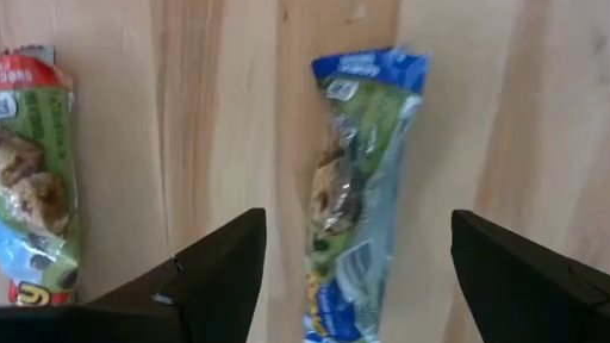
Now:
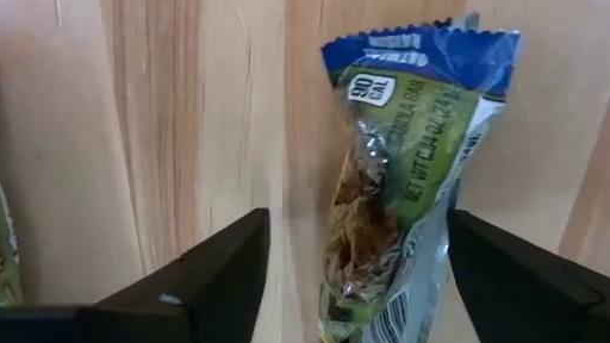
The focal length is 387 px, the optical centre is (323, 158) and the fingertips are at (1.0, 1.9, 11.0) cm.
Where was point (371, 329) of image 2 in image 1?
[343, 263]
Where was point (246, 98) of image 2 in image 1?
[247, 103]
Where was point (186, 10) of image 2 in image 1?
[209, 43]
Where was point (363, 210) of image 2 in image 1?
[336, 168]
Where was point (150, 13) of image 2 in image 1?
[185, 44]
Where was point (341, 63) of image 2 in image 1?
[324, 73]
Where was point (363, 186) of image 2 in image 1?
[337, 152]
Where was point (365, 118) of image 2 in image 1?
[337, 109]
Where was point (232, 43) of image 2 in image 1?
[240, 66]
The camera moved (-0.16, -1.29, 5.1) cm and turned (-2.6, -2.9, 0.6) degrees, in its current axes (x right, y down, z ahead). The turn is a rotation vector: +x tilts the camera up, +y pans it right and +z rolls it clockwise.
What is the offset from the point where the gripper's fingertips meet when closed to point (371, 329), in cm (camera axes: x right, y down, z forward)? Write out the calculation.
Same point in image 1: (343, 263)
Lens distortion: small
With the camera's turn undone = (343, 263) rotated by (2.6, 2.9, -0.6) degrees = (363, 244)
Parallax in y = 244 − 329 = -85 px
Pixels from centre = 244 − 158 = 86 px
Depth = (focal length × move down − pixels from centre × move ahead) ÷ parallax = (387 × (-1.29) − 86 × 5.1) ÷ (-85) = (-499.23 − 438.6) ÷ (-85) = -937.83 ÷ (-85) = 11.0 cm
Right of the camera = (x − centre x) × depth ÷ focal length = (371 − 323) × 11.0 ÷ 387 = 1.4 cm
Down from the camera = (y − centre y) × depth ÷ focal length = (329 − 158) × 11.0 ÷ 387 = 4.9 cm
Offset = (right, down, depth) − fingertips = (1.4, 4.9, 11.0) − (1.0, 1.9, 11.0) = (0.4, 3.0, 0.0) cm
Between the fingers? no
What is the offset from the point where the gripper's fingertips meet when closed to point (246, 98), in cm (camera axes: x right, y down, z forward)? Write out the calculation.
Same point in image 1: (247, 103)
Lens distortion: small
With the camera's turn undone = (247, 103) rotated by (2.6, 2.9, -0.6) degrees = (266, 86)
Parallax in x = 266 − 246 = 20 px
Pixels from centre = 266 − 323 = -57 px
Depth = (focal length × move right − pixels from centre × move ahead) ÷ parallax = (387 × (-0.16) − (-57) × 5.1) ÷ 20 = (-61.92 − (-290.7)) ÷ 20 = 228.78 ÷ 20 = 11.4 cm
Right of the camera = (x − centre x) × depth ÷ focal length = (246 − 323) × 11.4 ÷ 387 = -2.3 cm
Down from the camera = (y − centre y) × depth ÷ focal length = (98 − 158) × 11.4 ÷ 387 = -1.8 cm
Offset = (right, down, depth) − fingertips = (-2.3, -1.8, 11.4) − (1.0, 1.9, 11.0) = (-3.3, -3.7, 0.4) cm
Between the fingers? no
